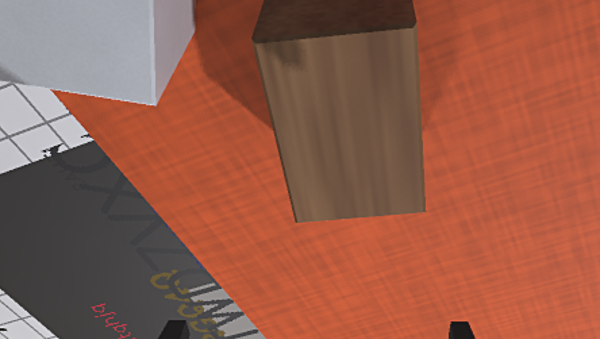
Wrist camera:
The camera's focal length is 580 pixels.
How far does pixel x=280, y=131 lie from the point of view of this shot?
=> 0.167 metres
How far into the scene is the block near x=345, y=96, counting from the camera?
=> 0.159 metres
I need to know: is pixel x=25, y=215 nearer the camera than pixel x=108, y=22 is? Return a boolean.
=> false
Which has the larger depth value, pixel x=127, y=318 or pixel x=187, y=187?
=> pixel x=127, y=318
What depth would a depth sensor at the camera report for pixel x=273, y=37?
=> 0.151 metres
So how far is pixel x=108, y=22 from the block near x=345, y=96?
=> 0.061 metres
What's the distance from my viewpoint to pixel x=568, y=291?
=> 0.256 metres
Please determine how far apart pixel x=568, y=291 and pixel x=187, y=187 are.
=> 0.178 metres
